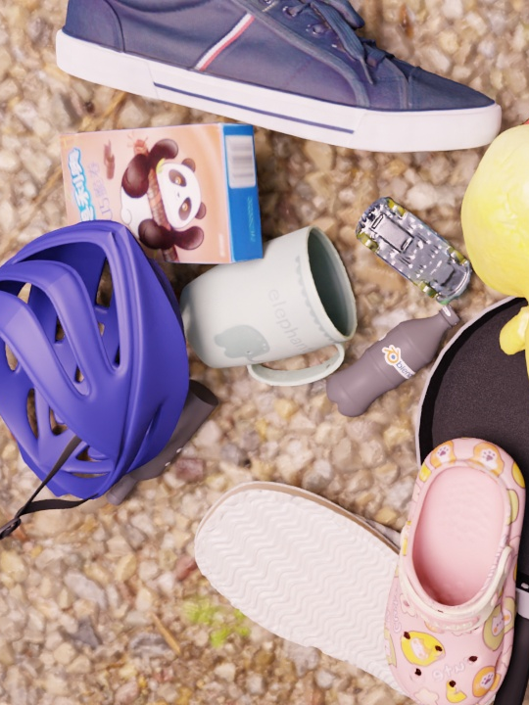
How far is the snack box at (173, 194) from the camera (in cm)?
60.1
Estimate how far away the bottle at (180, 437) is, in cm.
67.3
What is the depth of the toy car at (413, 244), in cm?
63.8
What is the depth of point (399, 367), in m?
0.63
